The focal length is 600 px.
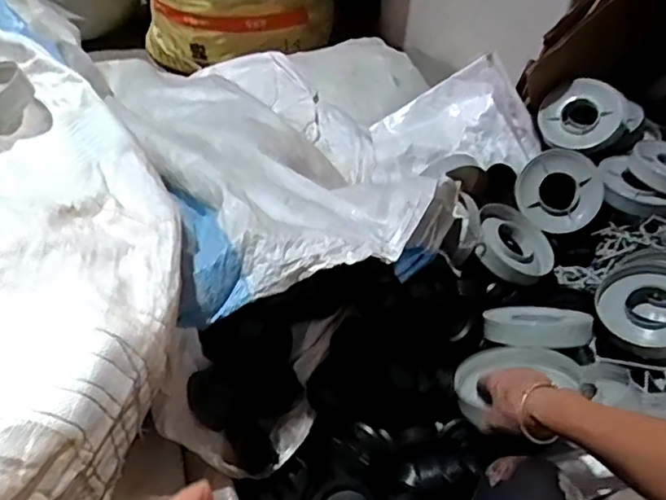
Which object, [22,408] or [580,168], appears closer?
[22,408]

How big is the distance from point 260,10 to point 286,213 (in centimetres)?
134.2

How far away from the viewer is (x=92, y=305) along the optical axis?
45.2cm

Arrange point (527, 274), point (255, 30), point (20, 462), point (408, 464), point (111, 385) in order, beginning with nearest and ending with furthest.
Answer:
1. point (20, 462)
2. point (111, 385)
3. point (408, 464)
4. point (527, 274)
5. point (255, 30)

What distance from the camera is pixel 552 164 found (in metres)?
1.147

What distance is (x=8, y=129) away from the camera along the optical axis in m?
0.710

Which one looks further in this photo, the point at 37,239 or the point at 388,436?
the point at 388,436

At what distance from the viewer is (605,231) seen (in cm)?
113.4

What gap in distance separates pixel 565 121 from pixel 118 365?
1.070 meters

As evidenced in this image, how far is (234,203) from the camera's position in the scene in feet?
2.149

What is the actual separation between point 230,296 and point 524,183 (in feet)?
2.385

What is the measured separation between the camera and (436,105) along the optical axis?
1.389 meters

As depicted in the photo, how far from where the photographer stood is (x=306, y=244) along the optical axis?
63.9 centimetres

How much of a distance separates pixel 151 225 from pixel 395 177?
72.5 cm

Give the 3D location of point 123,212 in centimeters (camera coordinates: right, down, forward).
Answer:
(-20.4, -3.7, 58.2)

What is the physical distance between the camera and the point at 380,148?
1.271 meters

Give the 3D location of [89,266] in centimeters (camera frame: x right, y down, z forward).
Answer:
(-19.8, 1.4, 48.8)

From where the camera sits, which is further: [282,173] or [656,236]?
[656,236]

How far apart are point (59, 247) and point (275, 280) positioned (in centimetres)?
21.2

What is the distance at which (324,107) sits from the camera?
1313 mm

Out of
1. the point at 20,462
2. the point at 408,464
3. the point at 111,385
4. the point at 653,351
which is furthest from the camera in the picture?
the point at 653,351

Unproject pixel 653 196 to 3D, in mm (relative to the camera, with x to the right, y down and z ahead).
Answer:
(604, -101, 1127)

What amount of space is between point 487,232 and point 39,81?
728 millimetres
